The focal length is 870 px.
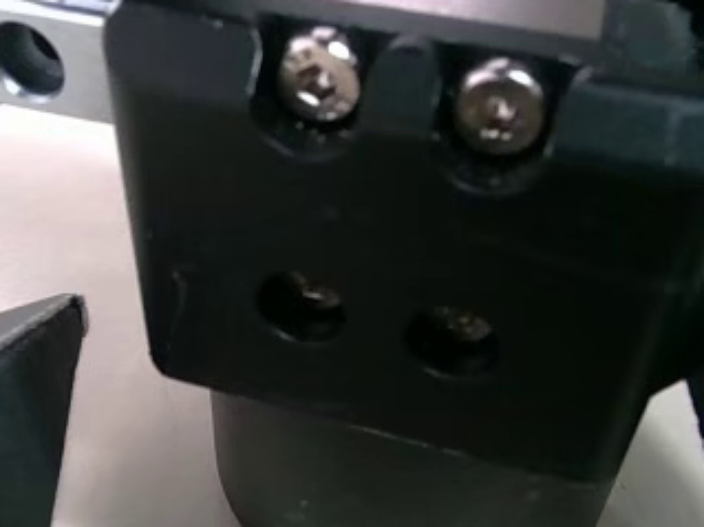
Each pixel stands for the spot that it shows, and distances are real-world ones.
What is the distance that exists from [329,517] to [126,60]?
0.05 meters

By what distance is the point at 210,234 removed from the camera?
2.41 inches

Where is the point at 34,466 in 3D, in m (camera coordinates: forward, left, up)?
(0.080, 0.030, -0.019)

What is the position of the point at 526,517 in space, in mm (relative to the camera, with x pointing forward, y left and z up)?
(85, -17, -24)

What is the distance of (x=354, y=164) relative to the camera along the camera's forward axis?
0.180 ft

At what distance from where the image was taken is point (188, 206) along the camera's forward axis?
6.0 centimetres

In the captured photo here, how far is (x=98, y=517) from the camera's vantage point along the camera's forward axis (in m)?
0.10

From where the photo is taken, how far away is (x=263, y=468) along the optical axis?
0.09m

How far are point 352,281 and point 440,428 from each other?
1.4 centimetres

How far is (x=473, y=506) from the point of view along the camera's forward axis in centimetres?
8.2

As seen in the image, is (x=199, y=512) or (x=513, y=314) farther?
(x=199, y=512)

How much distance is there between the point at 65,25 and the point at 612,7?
39 millimetres

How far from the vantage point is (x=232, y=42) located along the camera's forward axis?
0.176 ft

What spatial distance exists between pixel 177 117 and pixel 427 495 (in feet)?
0.15

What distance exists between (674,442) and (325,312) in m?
0.06

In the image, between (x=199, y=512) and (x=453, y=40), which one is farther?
(x=199, y=512)

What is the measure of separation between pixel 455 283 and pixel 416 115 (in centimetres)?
1.2

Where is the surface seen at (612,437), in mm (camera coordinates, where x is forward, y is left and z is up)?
(63, -19, -13)

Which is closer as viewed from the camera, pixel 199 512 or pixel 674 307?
pixel 674 307

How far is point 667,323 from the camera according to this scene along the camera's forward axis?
0.06 meters

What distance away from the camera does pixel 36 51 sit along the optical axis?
0.229 ft
